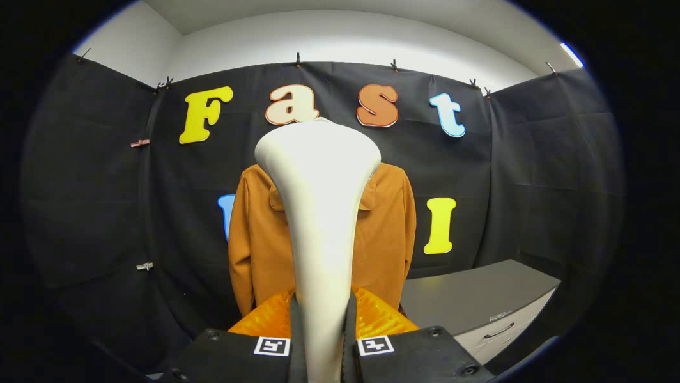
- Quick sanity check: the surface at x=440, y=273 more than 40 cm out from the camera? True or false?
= true
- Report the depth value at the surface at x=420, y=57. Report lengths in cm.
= 96.2
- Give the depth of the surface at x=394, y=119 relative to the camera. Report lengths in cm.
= 89.0
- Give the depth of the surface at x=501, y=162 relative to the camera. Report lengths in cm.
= 93.1
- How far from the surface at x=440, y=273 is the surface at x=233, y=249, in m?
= 1.002
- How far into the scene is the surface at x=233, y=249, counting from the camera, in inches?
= 15.6
